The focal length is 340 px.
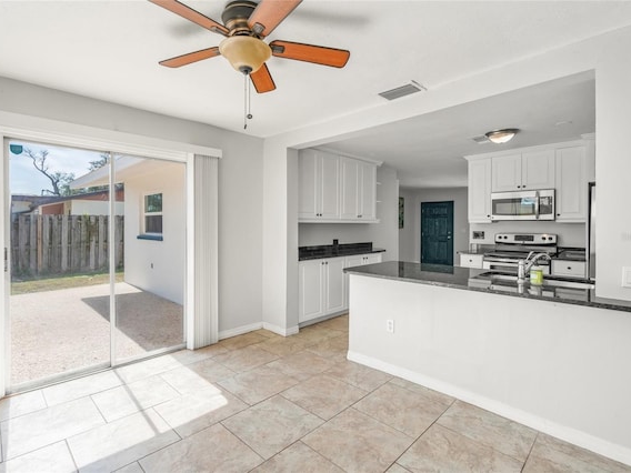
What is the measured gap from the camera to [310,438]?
2.18 meters

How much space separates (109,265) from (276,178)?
2.07 metres

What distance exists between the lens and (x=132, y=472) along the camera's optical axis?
6.03ft

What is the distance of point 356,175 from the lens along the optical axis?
5.26 m

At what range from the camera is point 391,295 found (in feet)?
10.3

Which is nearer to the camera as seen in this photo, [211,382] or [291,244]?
[211,382]

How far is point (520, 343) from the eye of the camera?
241 centimetres

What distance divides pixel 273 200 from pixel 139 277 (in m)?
1.76

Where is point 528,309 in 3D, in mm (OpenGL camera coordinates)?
(1454, -498, -2381)

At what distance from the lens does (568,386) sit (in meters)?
2.21

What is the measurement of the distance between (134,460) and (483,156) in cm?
534

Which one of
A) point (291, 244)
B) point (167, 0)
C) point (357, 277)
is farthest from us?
point (291, 244)

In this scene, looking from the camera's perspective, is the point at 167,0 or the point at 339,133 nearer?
the point at 167,0

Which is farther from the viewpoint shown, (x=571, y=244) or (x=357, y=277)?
(x=571, y=244)

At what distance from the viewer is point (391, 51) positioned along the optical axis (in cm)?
222

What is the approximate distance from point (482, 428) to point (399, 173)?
5221 mm

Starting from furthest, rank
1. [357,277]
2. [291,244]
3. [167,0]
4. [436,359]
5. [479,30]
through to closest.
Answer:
[291,244]
[357,277]
[436,359]
[479,30]
[167,0]

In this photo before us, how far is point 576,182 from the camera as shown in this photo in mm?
4443

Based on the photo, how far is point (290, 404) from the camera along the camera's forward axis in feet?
8.44

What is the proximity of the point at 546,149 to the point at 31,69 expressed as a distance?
18.2 ft

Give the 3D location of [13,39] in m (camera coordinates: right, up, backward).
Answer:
(-1.84, 1.20, -2.02)

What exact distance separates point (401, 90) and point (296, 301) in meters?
2.68

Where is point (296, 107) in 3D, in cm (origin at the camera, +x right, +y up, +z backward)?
(-19, 123, -323)
